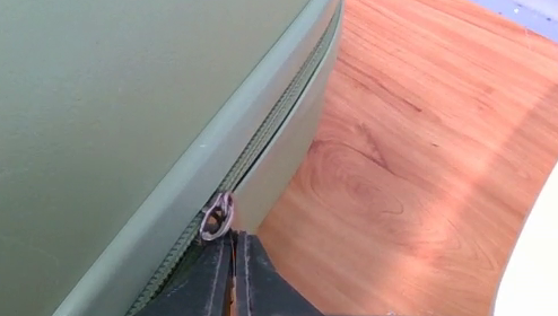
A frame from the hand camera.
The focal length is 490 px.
the surface at 163,128–the surface at 60,273 distance ... 1.5 in
camera range to the surface at 5,46 ... 2.8 in
the surface at 179,251 camera distance ... 4.9 in
